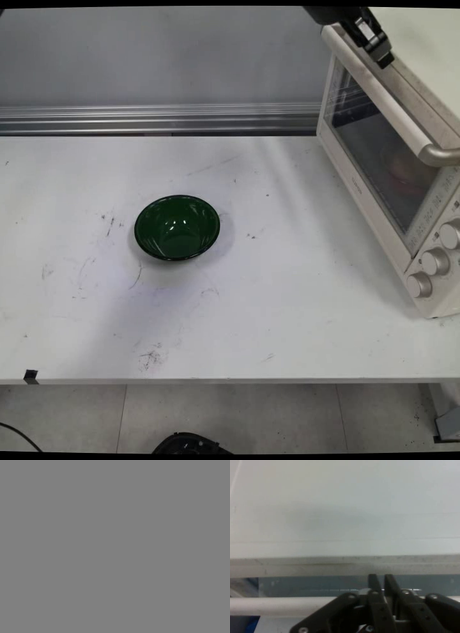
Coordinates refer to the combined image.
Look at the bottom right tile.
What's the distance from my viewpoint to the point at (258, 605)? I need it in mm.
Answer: Around 234mm
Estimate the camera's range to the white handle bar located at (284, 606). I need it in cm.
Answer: Around 23.3cm
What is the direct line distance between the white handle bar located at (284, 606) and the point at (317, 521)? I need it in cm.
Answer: Around 10.3cm
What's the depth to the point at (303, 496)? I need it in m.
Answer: Around 0.283m
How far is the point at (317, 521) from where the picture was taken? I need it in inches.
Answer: Around 10.3in
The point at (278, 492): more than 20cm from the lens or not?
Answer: Yes
